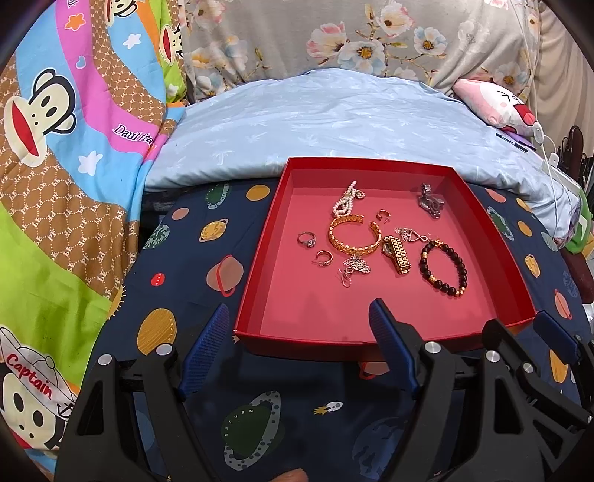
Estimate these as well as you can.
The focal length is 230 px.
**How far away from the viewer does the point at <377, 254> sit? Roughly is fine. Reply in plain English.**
That's 228 mm.

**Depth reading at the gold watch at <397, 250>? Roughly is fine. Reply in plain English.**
I'd say 213 mm.

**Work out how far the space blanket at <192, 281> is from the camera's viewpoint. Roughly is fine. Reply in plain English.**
Close to 224 mm.

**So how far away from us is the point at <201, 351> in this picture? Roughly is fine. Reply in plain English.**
The point at <201, 351> sits about 75 mm away.

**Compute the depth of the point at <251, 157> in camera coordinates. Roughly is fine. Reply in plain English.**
It's 332 mm away.

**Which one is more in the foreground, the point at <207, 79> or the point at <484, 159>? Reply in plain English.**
Should be the point at <484, 159>.

